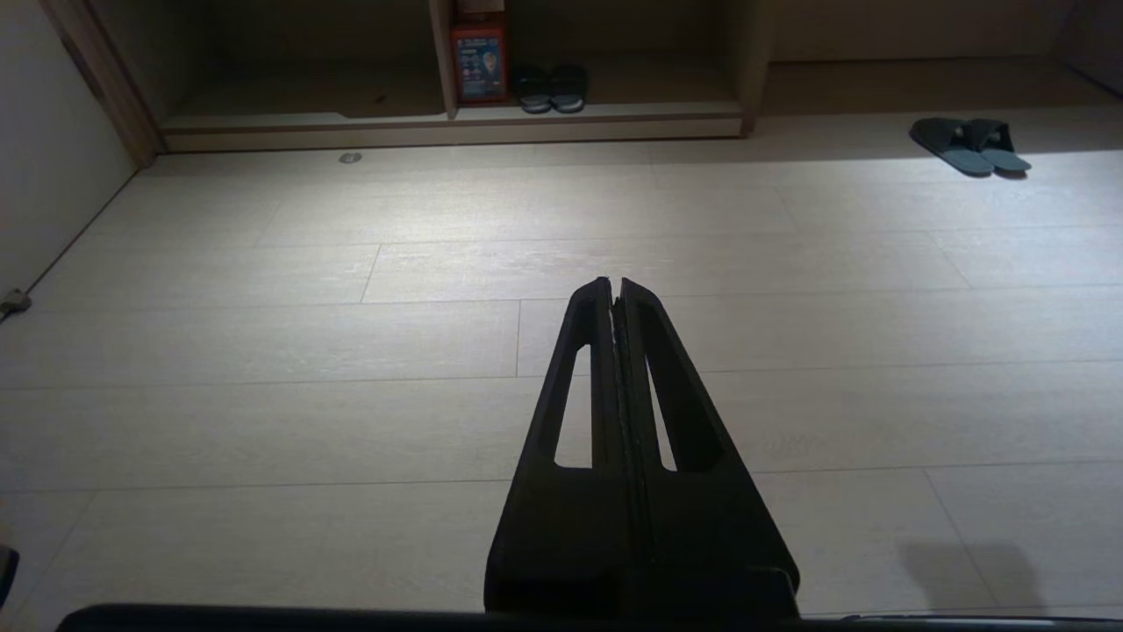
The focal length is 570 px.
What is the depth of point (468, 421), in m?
0.915
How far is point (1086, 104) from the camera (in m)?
1.689
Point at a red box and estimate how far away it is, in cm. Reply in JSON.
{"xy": [477, 38], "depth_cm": 149.2}
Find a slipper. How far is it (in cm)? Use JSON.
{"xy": [941, 134], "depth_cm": 151.6}
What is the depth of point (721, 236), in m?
1.268
